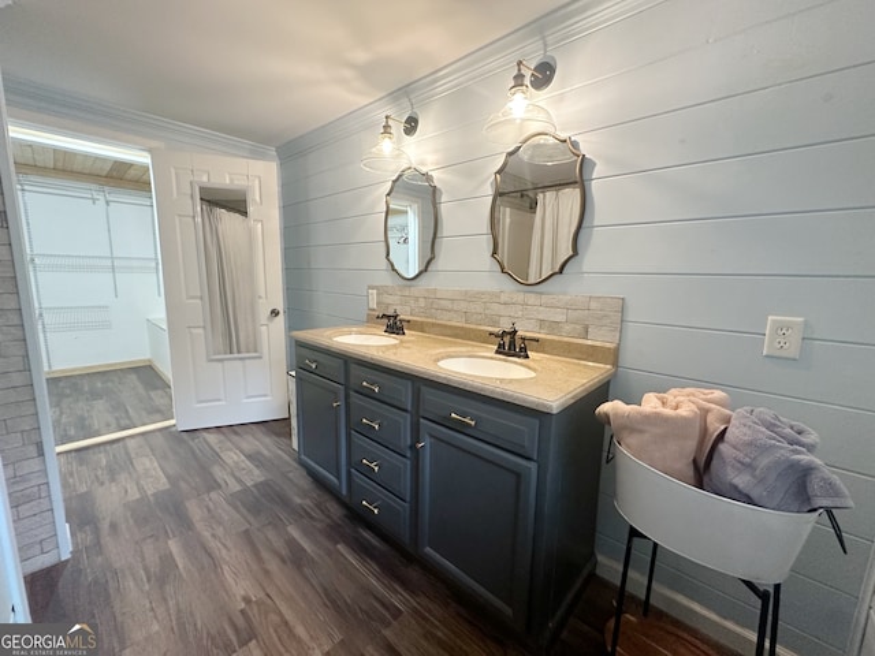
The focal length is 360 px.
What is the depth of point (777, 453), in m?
0.76
